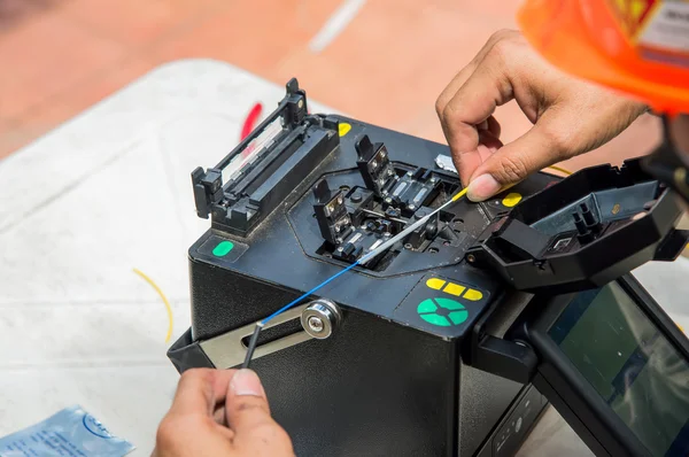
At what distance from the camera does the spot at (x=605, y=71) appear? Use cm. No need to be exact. 62 cm.
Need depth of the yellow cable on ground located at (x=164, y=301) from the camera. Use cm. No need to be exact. 95 cm.
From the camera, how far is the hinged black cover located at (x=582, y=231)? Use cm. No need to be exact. 76 cm.
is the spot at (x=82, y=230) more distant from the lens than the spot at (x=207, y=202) Yes.
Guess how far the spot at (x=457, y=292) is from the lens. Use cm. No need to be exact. 76 cm.
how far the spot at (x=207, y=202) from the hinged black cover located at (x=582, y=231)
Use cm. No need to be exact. 20 cm.
